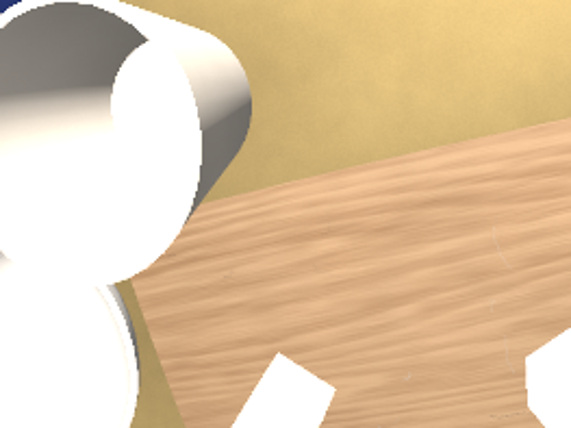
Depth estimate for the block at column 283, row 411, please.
Depth: 27.7 centimetres.
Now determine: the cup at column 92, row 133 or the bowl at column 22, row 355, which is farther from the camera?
The bowl lies farther out.
